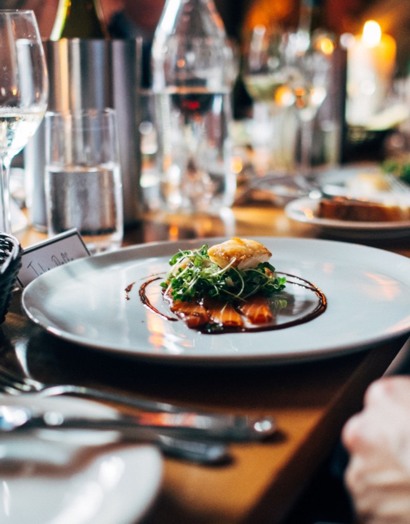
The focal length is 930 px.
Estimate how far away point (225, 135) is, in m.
1.052
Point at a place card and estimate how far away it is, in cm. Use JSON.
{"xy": [50, 255], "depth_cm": 74.3}
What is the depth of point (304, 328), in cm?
60.6
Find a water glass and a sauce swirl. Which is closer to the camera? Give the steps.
Water glass: at (84, 177), depth ≈ 82.4 cm
Sauce swirl: at (254, 328), depth ≈ 60.8 cm
Compare the depths: 60.8 < 82.4
Closer: sauce swirl
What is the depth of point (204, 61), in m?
1.118
